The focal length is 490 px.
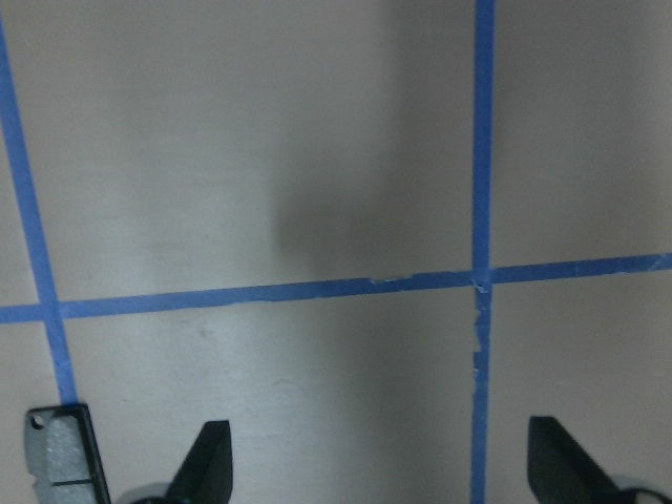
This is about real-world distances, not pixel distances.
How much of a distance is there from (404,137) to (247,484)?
227 mm

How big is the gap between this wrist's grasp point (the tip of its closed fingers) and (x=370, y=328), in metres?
0.12

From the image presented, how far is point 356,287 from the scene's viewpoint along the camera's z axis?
27.4 centimetres

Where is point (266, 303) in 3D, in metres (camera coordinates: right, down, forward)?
(-0.041, 0.028, 0.273)

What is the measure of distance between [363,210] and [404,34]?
0.299 feet

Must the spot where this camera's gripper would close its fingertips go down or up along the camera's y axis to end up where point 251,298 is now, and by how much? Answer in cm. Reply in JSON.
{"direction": "up", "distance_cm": 3.3}

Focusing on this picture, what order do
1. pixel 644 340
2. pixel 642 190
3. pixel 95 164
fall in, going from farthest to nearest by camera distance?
1. pixel 644 340
2. pixel 642 190
3. pixel 95 164

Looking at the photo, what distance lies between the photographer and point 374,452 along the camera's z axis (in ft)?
0.98

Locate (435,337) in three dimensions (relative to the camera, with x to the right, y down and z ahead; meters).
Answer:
(0.056, 0.049, 0.285)

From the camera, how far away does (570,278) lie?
28.2 cm

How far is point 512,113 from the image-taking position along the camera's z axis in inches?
10.12

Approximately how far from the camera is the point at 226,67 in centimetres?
24.2

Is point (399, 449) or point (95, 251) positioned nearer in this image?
point (95, 251)

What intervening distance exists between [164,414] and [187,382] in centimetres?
2.5

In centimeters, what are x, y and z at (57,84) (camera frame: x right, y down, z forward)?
(-13.9, -8.4, 23.9)

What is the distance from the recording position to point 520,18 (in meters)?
0.25

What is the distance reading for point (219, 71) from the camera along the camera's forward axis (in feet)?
0.80

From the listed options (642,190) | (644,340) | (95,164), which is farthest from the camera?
(644,340)

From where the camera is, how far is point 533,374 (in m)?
0.29

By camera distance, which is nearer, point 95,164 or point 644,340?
point 95,164

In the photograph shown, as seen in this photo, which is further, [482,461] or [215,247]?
[482,461]

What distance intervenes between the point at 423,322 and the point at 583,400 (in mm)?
116

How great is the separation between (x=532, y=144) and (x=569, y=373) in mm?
141

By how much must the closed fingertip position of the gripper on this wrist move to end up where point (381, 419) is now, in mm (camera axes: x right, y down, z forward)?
(14, 43, 135)

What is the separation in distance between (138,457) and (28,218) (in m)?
0.15

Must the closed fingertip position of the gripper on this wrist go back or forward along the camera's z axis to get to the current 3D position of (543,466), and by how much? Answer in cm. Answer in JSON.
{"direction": "back", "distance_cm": 2.6}

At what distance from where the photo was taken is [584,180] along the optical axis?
10.56 inches
